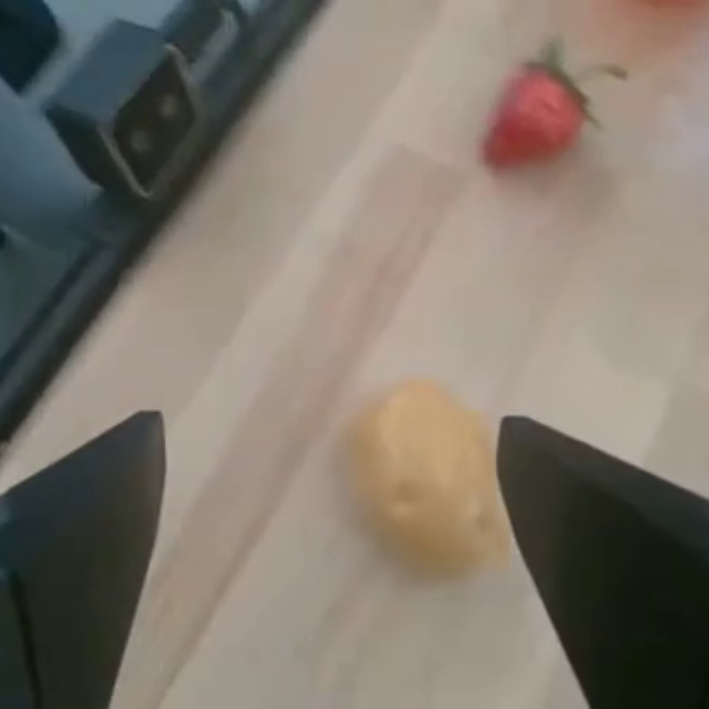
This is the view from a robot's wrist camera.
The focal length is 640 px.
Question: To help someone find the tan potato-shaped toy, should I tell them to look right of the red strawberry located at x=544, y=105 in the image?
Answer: No.

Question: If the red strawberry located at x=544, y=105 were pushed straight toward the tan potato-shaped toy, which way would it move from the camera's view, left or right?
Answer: Left.

